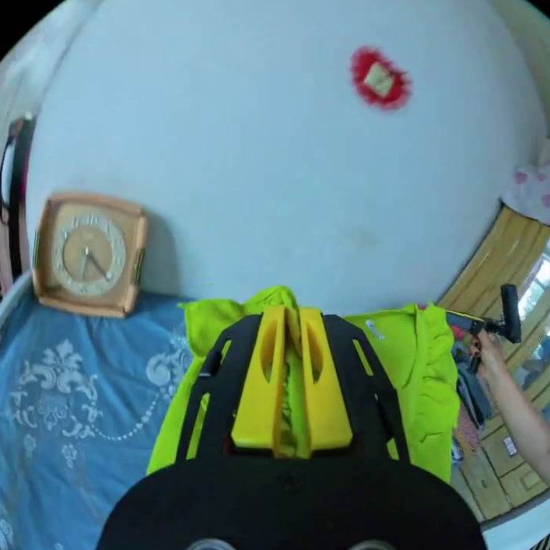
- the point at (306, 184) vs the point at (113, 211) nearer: The point at (113, 211).
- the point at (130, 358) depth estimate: 0.529 metres.
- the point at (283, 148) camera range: 0.658 metres.
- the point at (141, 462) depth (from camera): 0.315 metres.
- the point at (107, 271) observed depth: 0.602 metres.
